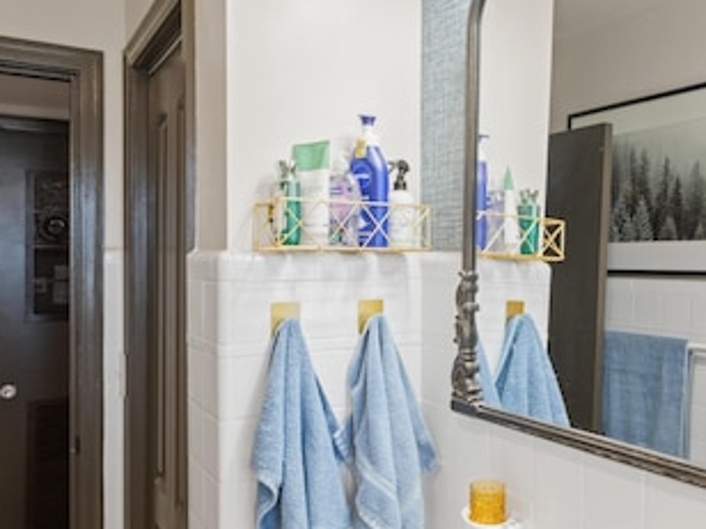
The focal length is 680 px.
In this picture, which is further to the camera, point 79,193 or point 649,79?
point 79,193

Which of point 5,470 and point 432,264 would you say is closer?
point 432,264

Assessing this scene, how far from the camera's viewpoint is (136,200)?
7.12ft

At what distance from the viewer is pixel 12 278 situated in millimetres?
3352

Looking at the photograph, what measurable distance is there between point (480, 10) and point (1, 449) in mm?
3070

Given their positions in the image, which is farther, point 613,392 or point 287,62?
point 287,62

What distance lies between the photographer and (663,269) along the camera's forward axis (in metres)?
0.92

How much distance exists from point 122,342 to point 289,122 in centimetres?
121

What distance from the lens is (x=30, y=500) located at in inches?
133

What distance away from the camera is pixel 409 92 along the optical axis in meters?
1.45

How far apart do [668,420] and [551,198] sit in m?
0.41

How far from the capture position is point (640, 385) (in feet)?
3.08

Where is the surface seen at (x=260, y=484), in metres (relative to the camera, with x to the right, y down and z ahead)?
(-0.16, 0.40, 1.27)

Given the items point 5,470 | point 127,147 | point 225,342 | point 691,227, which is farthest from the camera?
point 5,470

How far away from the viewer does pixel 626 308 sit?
98 cm

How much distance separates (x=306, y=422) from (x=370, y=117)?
593 mm

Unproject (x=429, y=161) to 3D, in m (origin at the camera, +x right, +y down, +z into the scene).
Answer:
(0.17, -0.22, 1.44)

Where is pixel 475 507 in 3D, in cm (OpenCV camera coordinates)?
(21, 42, 116)

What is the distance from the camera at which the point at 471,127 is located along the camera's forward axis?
4.21 feet

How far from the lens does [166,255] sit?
204cm

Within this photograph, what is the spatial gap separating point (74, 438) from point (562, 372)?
1.71 metres

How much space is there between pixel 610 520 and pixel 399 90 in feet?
3.04

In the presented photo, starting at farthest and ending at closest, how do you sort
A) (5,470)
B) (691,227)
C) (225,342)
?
(5,470) > (225,342) > (691,227)
